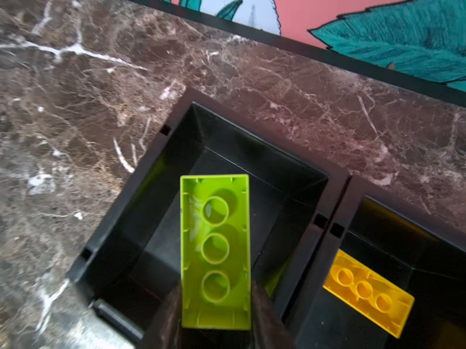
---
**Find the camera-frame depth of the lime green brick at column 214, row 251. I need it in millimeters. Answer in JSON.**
{"estimate_mm": 88}

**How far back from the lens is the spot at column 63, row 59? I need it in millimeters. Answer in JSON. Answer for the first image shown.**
{"estimate_mm": 231}

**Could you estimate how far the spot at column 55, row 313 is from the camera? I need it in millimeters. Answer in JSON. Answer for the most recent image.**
{"estimate_mm": 171}

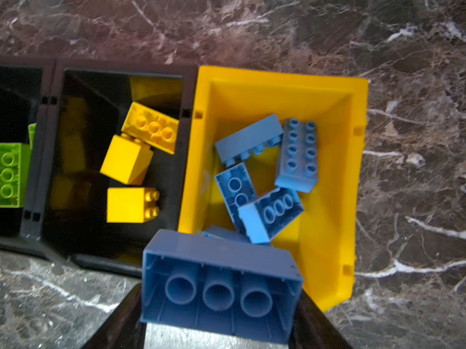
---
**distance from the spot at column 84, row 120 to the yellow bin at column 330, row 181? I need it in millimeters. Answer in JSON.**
{"estimate_mm": 221}

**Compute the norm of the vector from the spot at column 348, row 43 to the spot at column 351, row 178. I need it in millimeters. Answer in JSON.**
{"estimate_mm": 168}

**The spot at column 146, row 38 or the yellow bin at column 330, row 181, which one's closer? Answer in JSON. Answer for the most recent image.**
{"estimate": "yellow bin at column 330, row 181"}

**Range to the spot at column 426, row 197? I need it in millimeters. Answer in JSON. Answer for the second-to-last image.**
{"estimate_mm": 206}

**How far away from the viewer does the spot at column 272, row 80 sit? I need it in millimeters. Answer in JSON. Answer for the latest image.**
{"estimate_mm": 146}

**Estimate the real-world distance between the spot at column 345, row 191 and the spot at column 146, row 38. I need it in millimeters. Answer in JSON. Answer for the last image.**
{"estimate_mm": 263}

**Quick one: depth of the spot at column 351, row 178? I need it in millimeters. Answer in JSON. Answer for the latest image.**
{"estimate_mm": 141}

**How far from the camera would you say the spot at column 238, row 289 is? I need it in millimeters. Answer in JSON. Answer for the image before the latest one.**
{"estimate_mm": 84}

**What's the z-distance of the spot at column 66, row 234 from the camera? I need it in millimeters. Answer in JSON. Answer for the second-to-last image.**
{"estimate_mm": 187}

